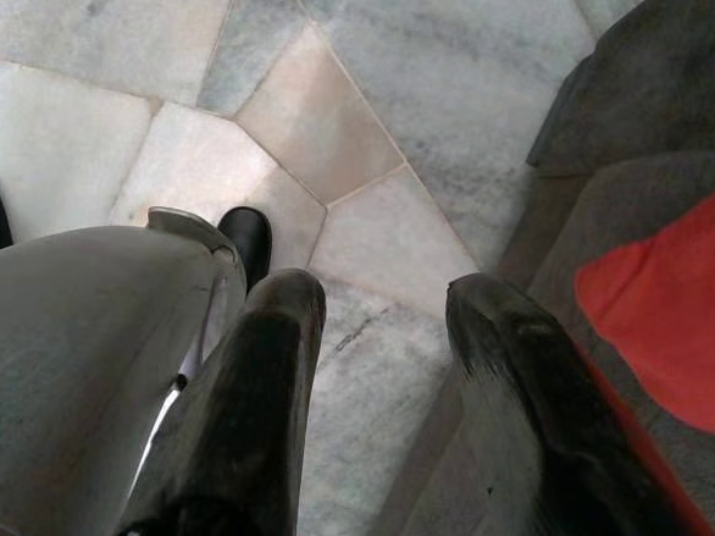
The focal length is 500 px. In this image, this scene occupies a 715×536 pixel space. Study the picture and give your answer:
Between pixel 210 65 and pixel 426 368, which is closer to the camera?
pixel 210 65

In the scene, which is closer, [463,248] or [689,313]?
[689,313]

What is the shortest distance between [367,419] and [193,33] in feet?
1.715

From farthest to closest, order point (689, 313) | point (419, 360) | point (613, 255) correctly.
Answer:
point (419, 360) → point (613, 255) → point (689, 313)

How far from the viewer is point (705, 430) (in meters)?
0.199

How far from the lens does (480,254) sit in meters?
0.638

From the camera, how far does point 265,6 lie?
0.560 m

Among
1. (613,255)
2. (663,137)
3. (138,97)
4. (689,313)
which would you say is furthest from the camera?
(138,97)

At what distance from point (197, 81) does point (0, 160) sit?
238 millimetres

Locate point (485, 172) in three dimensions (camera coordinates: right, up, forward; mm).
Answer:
(158, 119, 619)

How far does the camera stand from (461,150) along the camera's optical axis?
61.1 centimetres

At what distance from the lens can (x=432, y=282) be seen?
640mm

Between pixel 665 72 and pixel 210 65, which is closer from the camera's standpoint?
pixel 665 72

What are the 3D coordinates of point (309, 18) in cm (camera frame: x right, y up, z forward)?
(-5.7, 28.9, 56.7)

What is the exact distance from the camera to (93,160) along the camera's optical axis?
22.13 inches

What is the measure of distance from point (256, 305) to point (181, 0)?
591mm

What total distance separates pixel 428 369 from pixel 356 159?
0.290 m

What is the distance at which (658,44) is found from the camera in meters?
0.366

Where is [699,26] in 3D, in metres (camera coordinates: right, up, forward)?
(0.226, 0.160, 0.328)

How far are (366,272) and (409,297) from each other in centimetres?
6.4

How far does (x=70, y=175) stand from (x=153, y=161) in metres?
0.094

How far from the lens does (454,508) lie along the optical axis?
1.248ft

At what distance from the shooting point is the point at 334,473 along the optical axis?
0.679 metres
